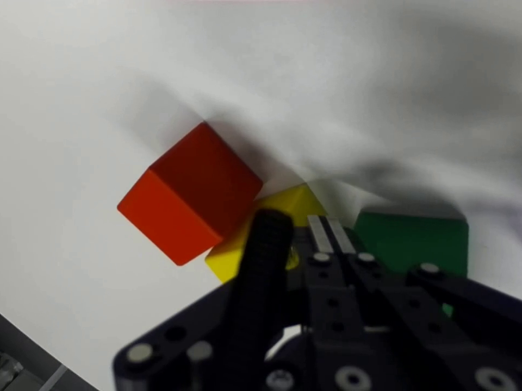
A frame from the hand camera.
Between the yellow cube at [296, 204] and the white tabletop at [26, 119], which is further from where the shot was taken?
the white tabletop
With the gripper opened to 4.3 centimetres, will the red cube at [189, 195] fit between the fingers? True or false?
false
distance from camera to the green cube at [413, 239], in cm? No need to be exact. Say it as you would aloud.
seventeen centimetres
